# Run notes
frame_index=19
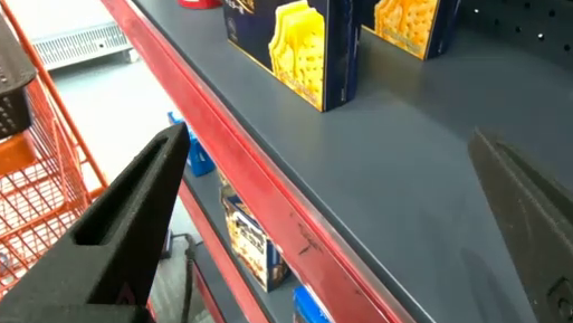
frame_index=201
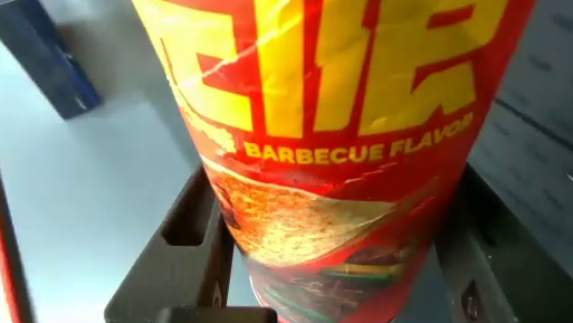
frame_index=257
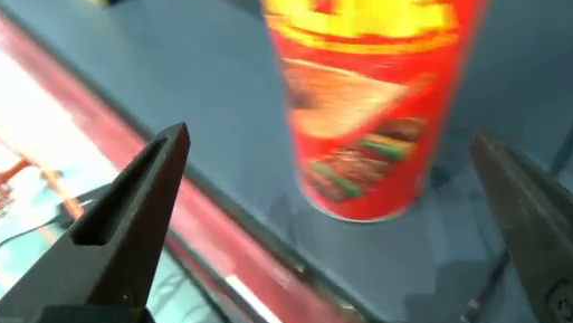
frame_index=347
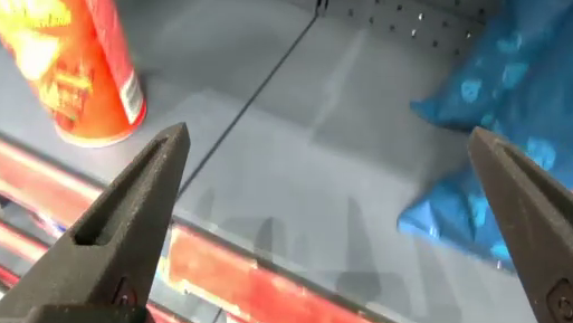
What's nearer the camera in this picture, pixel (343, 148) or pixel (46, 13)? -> pixel (46, 13)
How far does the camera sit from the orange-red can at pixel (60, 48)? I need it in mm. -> 222 mm
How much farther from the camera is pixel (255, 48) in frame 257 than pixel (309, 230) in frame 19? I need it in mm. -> 65 mm
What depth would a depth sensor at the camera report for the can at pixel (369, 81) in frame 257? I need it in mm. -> 116 mm
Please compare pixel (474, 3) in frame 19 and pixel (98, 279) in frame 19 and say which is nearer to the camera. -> pixel (98, 279) in frame 19
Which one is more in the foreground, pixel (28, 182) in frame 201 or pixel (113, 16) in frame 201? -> pixel (28, 182) in frame 201
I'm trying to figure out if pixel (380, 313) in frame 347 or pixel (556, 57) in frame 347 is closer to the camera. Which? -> pixel (556, 57) in frame 347
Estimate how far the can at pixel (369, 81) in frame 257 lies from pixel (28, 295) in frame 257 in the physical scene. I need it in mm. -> 100 mm
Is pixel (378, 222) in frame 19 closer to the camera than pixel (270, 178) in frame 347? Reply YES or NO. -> YES
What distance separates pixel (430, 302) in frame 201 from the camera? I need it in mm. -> 223 mm
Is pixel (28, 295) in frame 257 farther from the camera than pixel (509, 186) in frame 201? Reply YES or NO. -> NO
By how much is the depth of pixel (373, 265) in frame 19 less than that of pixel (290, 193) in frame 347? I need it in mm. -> 77 mm
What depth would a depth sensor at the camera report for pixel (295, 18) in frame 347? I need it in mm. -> 418 mm
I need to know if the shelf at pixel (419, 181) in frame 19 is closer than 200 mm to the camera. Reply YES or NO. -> NO
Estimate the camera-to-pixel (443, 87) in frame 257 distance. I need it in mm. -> 126 mm
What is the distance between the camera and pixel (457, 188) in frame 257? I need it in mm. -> 199 mm
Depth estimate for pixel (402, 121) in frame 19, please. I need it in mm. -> 293 mm
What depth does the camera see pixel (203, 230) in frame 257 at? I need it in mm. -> 233 mm
